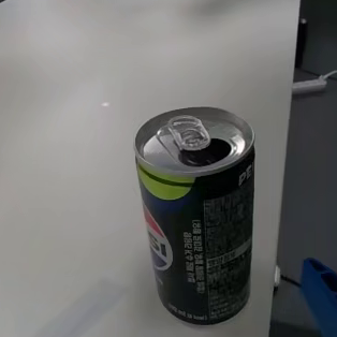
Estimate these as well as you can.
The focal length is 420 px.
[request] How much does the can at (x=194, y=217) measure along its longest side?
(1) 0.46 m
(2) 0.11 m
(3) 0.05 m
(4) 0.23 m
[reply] 2
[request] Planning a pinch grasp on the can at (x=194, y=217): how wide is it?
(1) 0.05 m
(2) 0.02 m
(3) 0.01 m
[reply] 1
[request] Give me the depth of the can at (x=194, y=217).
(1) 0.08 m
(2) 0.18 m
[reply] 2
